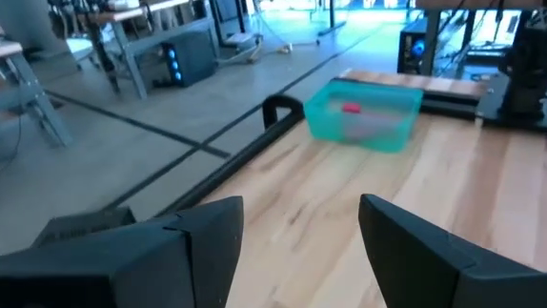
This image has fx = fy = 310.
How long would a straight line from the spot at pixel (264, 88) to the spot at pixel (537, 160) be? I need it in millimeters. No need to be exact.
2917
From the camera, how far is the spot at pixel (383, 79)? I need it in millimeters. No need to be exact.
781
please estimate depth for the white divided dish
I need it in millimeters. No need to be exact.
not in view
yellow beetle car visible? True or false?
false
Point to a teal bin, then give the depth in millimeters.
(364, 124), 525 mm
